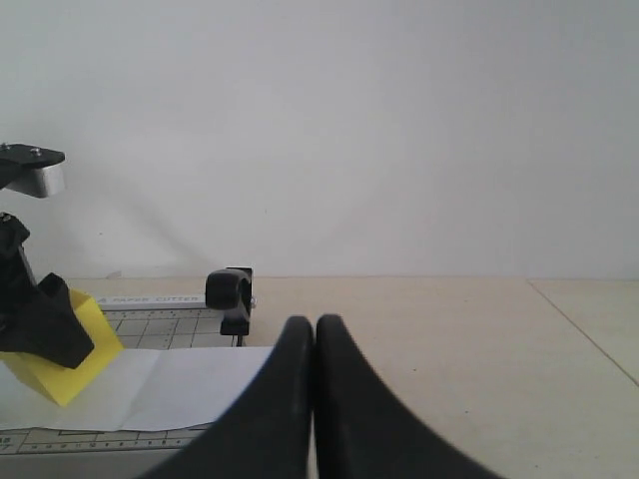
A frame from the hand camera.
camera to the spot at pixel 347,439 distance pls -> 2.7 inches
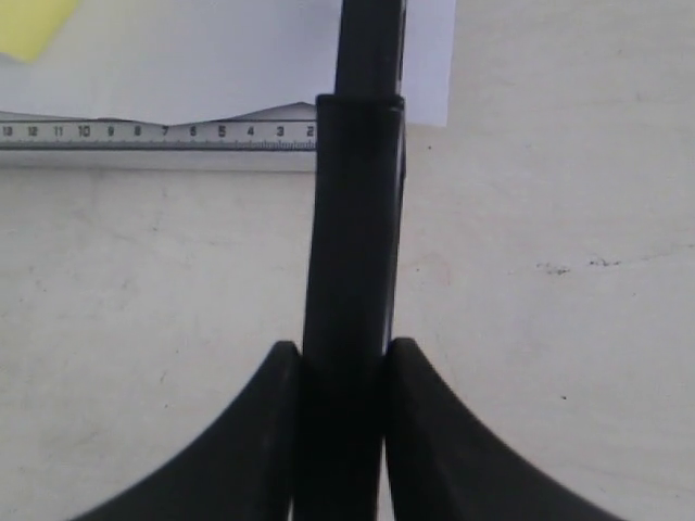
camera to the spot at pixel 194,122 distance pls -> 7.2 inches
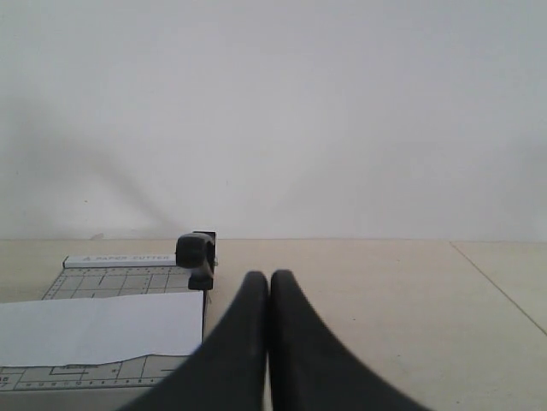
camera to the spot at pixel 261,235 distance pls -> 28.2 inches
